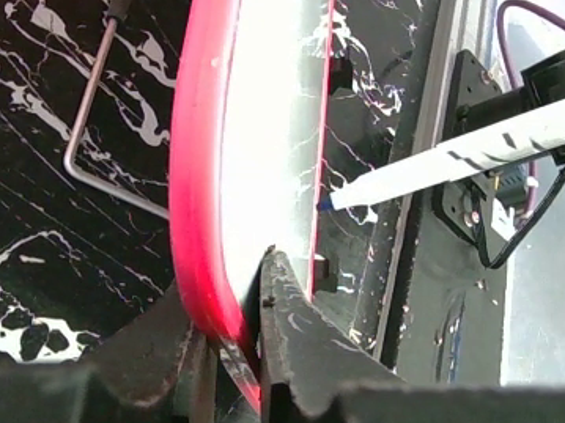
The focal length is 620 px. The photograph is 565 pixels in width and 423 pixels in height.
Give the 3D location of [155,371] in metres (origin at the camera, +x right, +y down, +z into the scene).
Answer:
(-0.017, 0.021, 0.079)

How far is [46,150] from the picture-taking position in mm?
283

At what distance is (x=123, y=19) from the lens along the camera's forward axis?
1.068ft

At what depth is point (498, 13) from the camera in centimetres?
68.1

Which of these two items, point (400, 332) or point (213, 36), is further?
point (400, 332)

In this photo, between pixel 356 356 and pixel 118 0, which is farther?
pixel 118 0

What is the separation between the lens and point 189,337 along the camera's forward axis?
9.3cm

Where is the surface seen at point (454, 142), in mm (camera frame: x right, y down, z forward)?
(42, -17, 154)

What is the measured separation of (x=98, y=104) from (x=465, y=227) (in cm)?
32.1

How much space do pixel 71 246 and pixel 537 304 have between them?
44.6cm

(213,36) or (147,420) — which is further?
(213,36)

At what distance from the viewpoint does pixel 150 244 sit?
311 mm

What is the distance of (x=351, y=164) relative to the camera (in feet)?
1.459

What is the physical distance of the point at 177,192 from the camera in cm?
7.6

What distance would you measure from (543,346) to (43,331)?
453 millimetres

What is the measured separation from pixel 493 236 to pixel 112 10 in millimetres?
370

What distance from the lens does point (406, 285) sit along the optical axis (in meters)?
0.449

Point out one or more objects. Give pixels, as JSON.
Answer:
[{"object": "thin bent wire", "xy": [85, 112]}]
